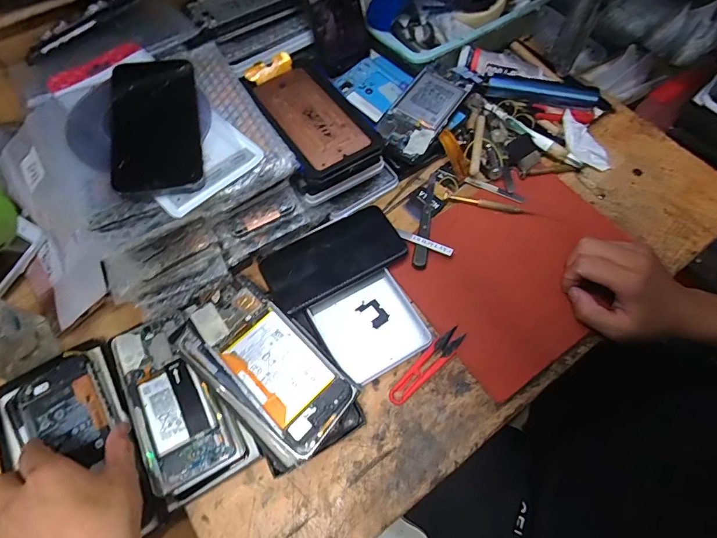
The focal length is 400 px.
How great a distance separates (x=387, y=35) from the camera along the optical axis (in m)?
0.521

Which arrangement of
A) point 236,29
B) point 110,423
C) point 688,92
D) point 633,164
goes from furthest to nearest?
1. point 688,92
2. point 633,164
3. point 236,29
4. point 110,423

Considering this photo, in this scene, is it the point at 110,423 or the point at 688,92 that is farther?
the point at 688,92

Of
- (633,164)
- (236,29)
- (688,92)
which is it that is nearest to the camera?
(236,29)

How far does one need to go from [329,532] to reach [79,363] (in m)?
0.291

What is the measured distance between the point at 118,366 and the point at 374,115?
1.331ft

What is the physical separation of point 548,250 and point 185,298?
0.397m

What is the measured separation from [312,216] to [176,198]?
15.9 centimetres

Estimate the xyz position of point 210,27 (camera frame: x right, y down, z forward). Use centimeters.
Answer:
(-16.3, -26.7, 44.6)

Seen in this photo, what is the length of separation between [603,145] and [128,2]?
0.556m

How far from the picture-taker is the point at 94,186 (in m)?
0.333

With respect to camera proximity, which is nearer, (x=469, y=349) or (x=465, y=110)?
(x=469, y=349)

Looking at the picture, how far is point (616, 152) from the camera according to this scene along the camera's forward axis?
0.515 metres

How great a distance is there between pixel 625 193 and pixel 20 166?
645mm

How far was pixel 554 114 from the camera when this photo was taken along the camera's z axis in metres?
0.530

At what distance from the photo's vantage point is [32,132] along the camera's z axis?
37.3cm

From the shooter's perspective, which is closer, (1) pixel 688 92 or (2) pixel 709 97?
(2) pixel 709 97

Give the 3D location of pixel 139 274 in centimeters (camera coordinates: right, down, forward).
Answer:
(-19.8, 0.5, 36.6)

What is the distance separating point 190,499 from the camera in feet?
1.187

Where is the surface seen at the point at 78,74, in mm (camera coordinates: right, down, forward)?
(-266, -186, 385)

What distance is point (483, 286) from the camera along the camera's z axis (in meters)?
0.444

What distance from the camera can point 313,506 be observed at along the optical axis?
36.3cm

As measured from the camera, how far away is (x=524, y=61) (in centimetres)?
55.9
